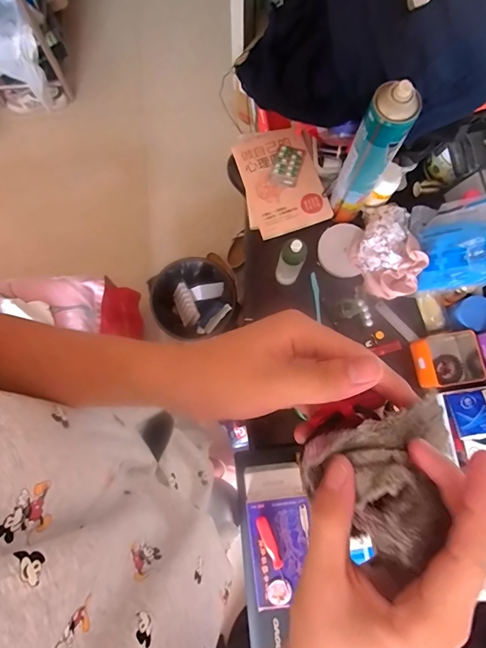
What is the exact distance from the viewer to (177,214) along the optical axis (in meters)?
2.258

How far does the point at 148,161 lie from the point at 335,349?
2.072 metres

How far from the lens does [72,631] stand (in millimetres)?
224

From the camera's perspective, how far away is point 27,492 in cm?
23.2

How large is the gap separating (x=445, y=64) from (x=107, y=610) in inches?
28.92

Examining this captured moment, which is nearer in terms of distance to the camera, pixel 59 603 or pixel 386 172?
pixel 59 603

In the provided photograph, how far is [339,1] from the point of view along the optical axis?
2.032 feet

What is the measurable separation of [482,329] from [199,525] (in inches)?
23.87

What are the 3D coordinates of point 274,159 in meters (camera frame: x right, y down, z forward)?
(0.063, -0.335, 0.809)

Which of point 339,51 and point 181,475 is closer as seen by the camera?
point 181,475

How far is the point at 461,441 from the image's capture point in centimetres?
67.5

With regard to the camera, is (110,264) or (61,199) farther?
(110,264)

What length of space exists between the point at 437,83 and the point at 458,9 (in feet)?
0.279

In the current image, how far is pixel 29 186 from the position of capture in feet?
6.511

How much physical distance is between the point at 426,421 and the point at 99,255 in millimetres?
2401

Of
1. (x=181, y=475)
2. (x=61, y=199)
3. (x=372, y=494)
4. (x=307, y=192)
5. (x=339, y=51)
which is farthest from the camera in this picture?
(x=61, y=199)

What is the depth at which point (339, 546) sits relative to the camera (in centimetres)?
19.5

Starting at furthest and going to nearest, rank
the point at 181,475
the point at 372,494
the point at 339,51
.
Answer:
the point at 339,51 > the point at 181,475 > the point at 372,494

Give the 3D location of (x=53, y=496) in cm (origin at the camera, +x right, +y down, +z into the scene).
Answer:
(-12.0, 10.8, 25.0)

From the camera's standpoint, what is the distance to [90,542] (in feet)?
0.774

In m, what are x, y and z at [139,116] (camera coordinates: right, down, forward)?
(-0.475, -0.952, 1.821)

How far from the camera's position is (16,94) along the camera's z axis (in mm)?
1609

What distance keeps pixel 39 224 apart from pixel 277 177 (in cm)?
180.4
